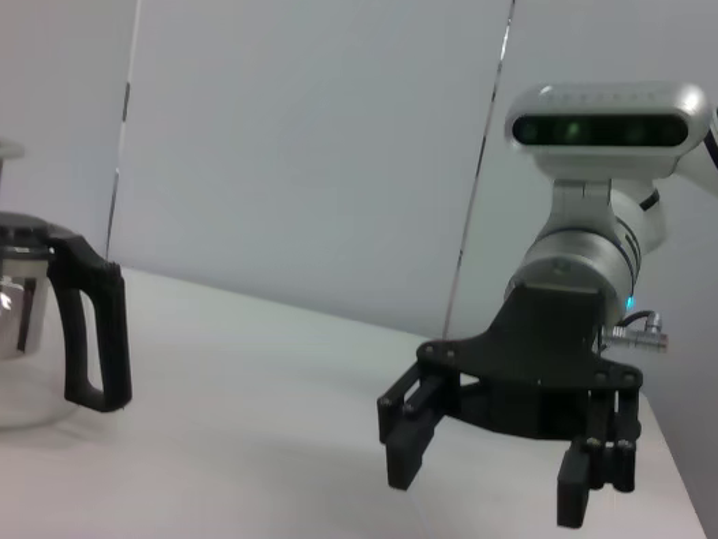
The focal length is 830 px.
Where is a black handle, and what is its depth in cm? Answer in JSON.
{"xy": [77, 269], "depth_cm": 50.1}
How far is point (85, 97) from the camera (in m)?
0.869
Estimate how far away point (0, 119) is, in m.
0.885
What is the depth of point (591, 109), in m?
0.445
